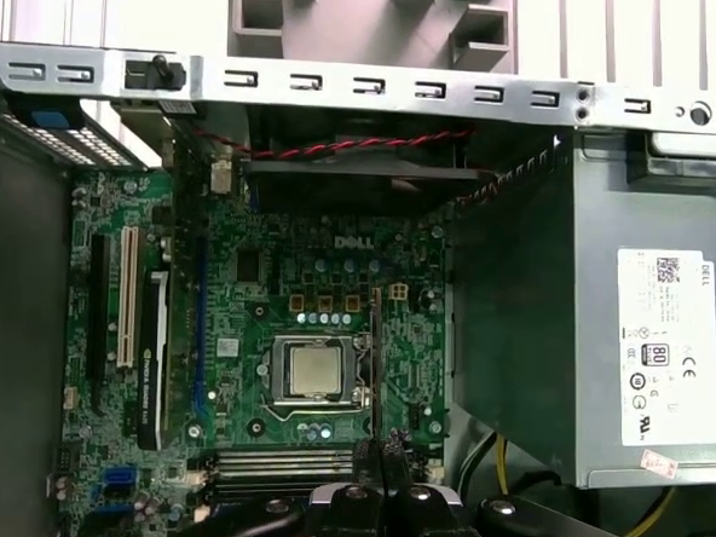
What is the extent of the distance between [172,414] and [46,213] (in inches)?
5.65

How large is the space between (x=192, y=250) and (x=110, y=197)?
0.080 meters

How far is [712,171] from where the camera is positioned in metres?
0.190

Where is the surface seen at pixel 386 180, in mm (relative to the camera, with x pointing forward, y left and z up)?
(206, -12, 37)

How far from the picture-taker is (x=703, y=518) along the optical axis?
23.3cm

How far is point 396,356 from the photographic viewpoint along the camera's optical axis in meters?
0.322

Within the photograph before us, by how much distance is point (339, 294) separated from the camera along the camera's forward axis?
318 millimetres

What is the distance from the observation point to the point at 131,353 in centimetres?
28.5

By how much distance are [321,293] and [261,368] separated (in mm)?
61

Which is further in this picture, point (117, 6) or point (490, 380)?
point (117, 6)

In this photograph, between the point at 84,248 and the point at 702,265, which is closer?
the point at 702,265

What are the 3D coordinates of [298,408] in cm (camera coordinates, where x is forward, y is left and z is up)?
(30.8, 3.9, -9.0)

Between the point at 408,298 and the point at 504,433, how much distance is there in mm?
108

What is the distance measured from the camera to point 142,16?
1.068 feet

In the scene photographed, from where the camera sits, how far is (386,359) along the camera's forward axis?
320 mm

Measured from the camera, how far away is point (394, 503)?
10.7 centimetres

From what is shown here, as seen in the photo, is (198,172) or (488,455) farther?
(488,455)

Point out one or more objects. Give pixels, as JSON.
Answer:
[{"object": "stick", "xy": [376, 351]}]
